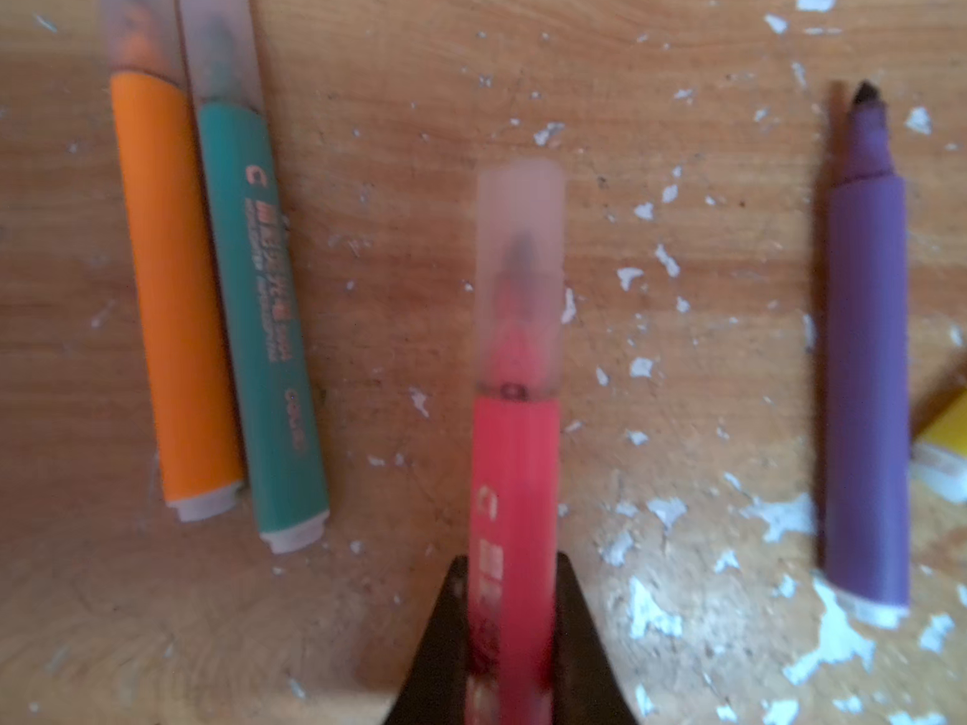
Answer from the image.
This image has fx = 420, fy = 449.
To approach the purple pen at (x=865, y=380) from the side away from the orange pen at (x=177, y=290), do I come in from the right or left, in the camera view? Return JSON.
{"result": "right"}
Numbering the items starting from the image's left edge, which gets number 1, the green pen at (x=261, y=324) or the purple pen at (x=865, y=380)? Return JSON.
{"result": "the green pen"}
